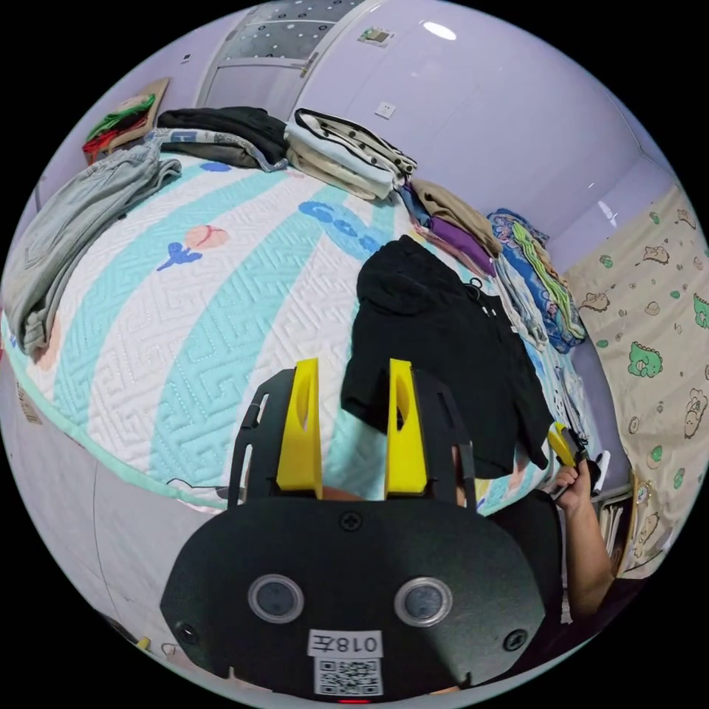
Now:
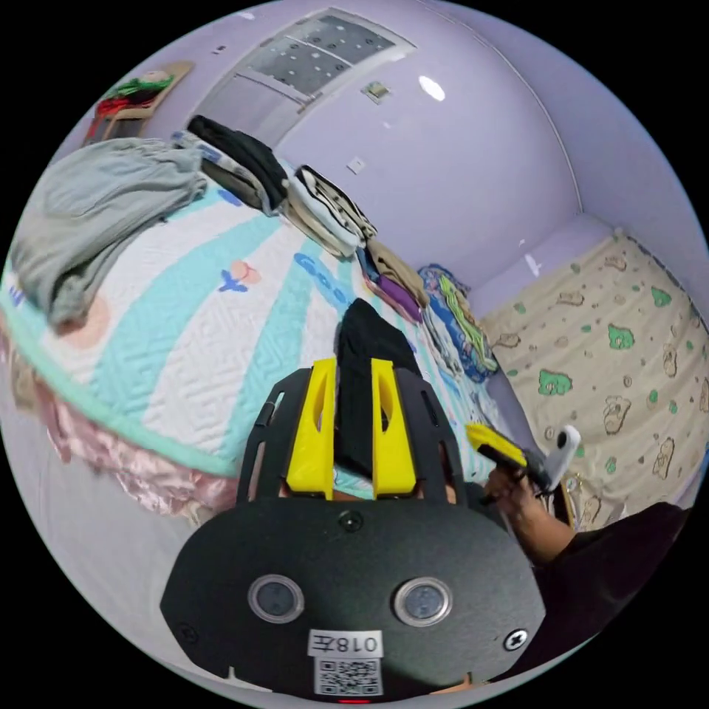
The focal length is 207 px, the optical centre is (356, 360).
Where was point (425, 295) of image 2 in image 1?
[496, 242]
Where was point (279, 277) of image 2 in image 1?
[263, 231]
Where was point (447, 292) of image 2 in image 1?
[523, 241]
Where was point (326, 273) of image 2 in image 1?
[352, 220]
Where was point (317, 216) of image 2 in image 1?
[332, 157]
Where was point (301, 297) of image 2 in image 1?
[297, 251]
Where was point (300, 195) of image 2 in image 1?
[303, 140]
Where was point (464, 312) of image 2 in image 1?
[544, 264]
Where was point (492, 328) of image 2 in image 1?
[578, 285]
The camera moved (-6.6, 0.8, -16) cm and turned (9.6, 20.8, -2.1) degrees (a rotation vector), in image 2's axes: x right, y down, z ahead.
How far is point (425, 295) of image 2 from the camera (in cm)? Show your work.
Match in image 1: (496, 242)
Lens distortion: too large to triangulate
Depth: about 96.1 cm
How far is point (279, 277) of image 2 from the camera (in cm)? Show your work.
Match in image 1: (263, 231)
Lens distortion: too large to triangulate
Depth: about 37.9 cm
